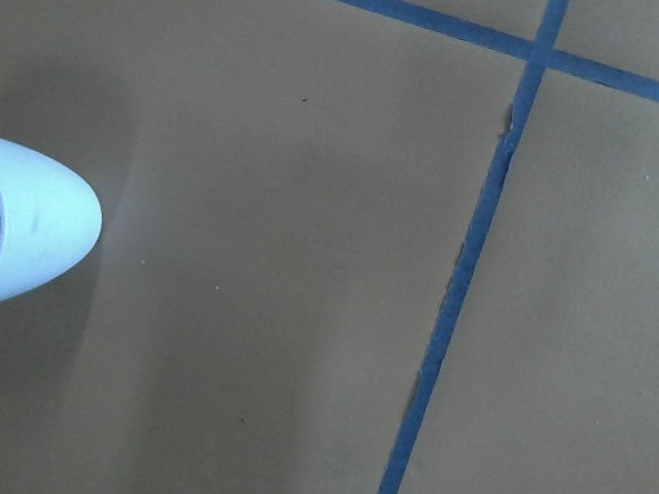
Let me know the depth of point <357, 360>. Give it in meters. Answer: I'd say 0.319 meters.
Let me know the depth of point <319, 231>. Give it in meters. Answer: I'd say 0.316 meters.
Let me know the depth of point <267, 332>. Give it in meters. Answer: I'd say 0.322 meters.
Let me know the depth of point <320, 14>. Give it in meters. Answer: I'd say 0.309 meters.
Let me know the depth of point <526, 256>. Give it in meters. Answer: I'd say 0.309 meters.
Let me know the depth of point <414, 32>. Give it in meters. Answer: I'd say 0.306 meters.
